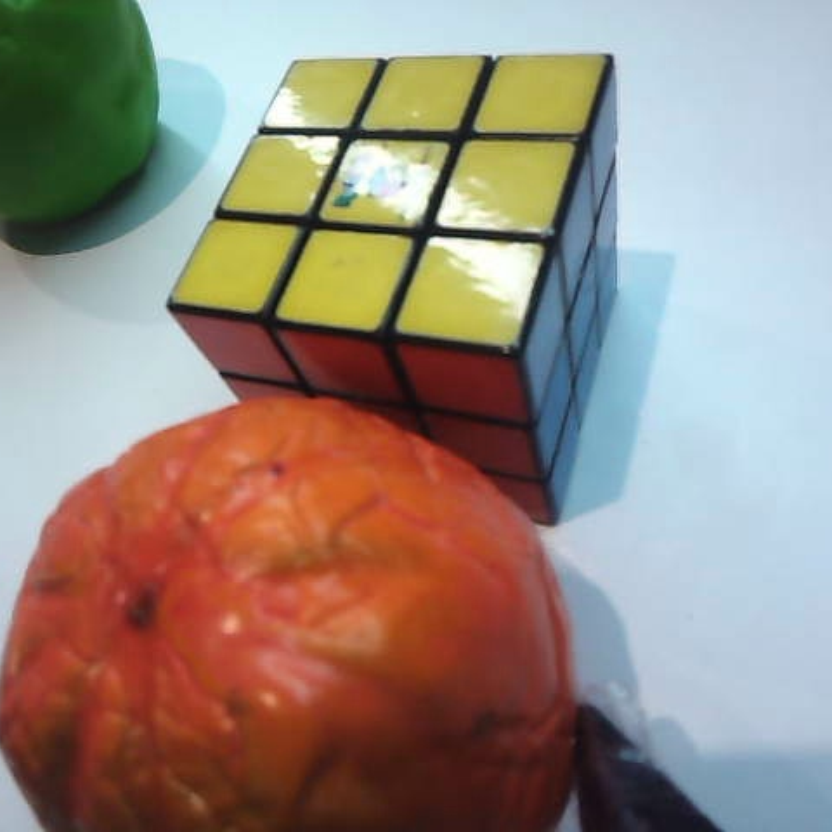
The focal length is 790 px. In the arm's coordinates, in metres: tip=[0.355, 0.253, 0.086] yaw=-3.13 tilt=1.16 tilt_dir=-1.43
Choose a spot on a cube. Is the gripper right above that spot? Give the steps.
Cube: at (404, 259)
Where the gripper would land: (269, 720)
Gap right in the image ≈ 0.021 m
Gap up in the image ≈ 0.060 m
Image right, in the arm's axes = (cos(yaw), sin(yaw)) = (cos(-3.13), sin(-3.13)) = (-1.000, -0.012)
Image up, in the arm's axes = (-sin(yaw), cos(yaw)) = (0.012, -1.000)
Move = gap right × image right + gap up × image up = 0.021 × (-1.000, -0.012) + 0.060 × (0.012, -1.000) = (-0.020, -0.060) m
Target = tip + move = (0.355, 0.253) + (-0.020, -0.060) = (0.335, 0.193) m
Length of the move = √((-0.020)² + (-0.060)²) = 0.063 m
Lined up (within 0.02 m)? 0.063 ≥ 0.02, so no
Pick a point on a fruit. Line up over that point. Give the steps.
Fruit: at (288, 624)
Where the gripper would land: (269, 720)
Gap right in the image ≈ 0.010 m
Gap up in the image ≈ 0.003 m
Image right, in the arm's axes = (cos(yaw), sin(yaw)) = (cos(-3.13), sin(-3.13)) = (-1.000, -0.012)
Image up, in the arm's axes = (-sin(yaw), cos(yaw)) = (0.012, -1.000)
Move = gap right × image right + gap up × image up = 0.010 × (-1.000, -0.012) + 0.003 × (0.012, -1.000) = (-0.010, -0.003) m
Target = tip + move = (0.355, 0.253) + (-0.010, -0.003) = (0.345, 0.250) m
Length of the move = √((-0.010)² + (-0.003)²) = 0.010 m
Lined up before moving (within 0.02 m)? 0.010 < 0.02, so yes
